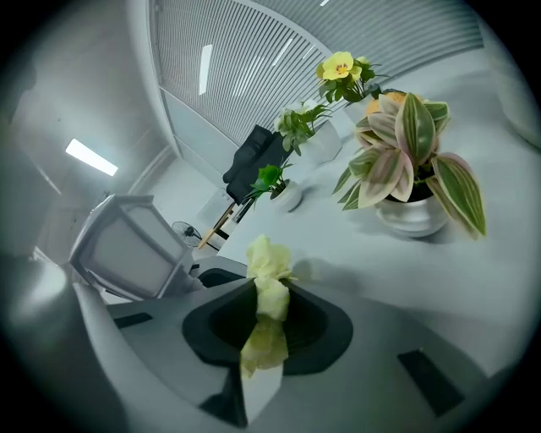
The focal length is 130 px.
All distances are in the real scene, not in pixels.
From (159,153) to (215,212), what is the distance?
2.667 m

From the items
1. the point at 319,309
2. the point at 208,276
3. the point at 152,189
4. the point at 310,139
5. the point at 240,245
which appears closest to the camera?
the point at 319,309

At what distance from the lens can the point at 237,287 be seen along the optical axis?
0.277 feet

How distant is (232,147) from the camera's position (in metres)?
1.317

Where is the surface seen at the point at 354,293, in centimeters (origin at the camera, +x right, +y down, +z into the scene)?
(6.9, 6.3, 8.1)

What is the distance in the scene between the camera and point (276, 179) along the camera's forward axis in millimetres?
208

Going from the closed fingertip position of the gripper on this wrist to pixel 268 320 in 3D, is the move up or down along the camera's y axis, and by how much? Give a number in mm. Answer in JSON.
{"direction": "down", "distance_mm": 33}

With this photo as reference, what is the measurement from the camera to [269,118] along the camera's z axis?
0.763 m

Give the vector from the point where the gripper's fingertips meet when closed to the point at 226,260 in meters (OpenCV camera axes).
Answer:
(-0.050, 0.009, 0.057)

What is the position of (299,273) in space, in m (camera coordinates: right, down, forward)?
(0.037, 0.068, 0.139)

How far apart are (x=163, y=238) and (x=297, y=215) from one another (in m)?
0.196

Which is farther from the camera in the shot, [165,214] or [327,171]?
[165,214]

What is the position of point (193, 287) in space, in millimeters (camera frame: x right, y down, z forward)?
(-56, 54, 80)

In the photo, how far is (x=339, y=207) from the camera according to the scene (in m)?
0.154

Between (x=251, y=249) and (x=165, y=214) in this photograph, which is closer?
(x=251, y=249)

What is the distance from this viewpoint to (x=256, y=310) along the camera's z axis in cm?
9.2

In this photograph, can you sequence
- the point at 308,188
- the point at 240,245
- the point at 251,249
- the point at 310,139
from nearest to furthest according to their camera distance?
the point at 251,249
the point at 310,139
the point at 308,188
the point at 240,245

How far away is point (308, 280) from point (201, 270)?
133 mm

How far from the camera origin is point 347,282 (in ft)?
0.303

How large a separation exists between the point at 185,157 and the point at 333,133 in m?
3.512

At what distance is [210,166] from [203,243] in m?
1.491

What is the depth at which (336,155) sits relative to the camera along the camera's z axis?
9.48 inches

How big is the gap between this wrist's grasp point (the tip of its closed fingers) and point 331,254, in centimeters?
7.7

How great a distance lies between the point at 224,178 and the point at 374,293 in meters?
1.741

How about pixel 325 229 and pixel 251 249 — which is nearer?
pixel 251 249

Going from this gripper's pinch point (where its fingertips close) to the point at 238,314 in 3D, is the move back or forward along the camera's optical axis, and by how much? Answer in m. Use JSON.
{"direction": "back", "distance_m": 0.034}

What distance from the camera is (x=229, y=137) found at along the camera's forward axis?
3.885 ft
